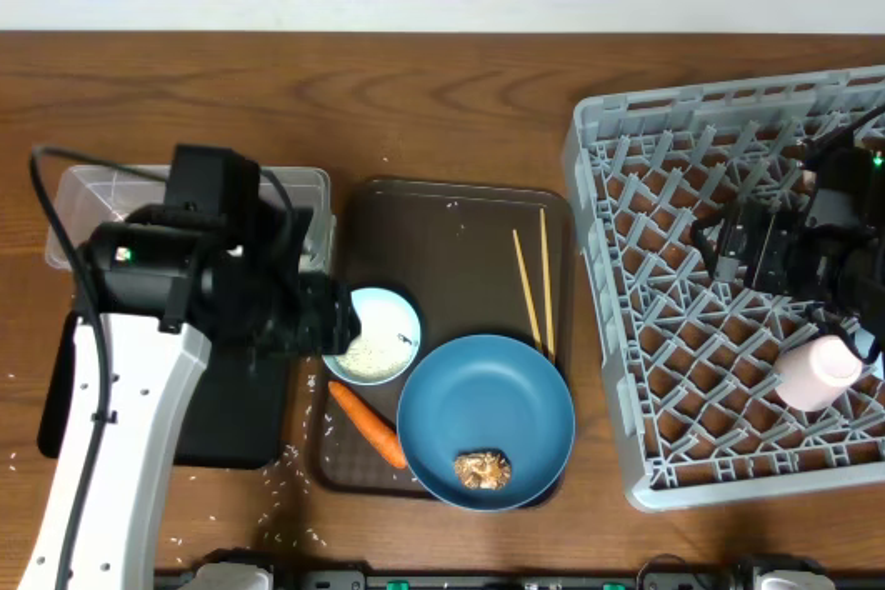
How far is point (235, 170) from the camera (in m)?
0.54
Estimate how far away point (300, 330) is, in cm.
60.5
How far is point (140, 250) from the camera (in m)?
0.45
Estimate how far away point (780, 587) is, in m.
0.65
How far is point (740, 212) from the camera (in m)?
0.59
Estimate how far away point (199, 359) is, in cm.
46.0
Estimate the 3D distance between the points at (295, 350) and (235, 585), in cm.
20.6
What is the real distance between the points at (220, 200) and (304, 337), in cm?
13.5
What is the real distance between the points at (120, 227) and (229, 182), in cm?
8.9
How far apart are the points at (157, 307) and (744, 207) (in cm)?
43.3
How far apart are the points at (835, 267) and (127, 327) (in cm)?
47.3
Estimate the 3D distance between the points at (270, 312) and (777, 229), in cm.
39.3
